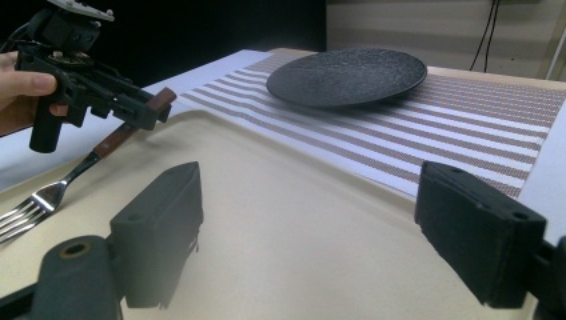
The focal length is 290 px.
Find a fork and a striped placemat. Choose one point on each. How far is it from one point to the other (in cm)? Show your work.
Fork: at (38, 207), depth ≈ 26.3 cm
Striped placemat: at (470, 124), depth ≈ 28.4 cm
Offset across the image ≈ 41.6 cm
Depth offset = 28.4 − 26.3 = 2.1 cm
Straight-line distance = √(offset across the image² + depth offset²) = √(41.6² + 2.1²) = 41.7 cm
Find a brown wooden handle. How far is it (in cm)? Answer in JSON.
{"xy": [163, 98], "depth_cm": 30.7}
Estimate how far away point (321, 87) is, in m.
0.396
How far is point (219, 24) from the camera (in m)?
0.905
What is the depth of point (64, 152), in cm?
36.1
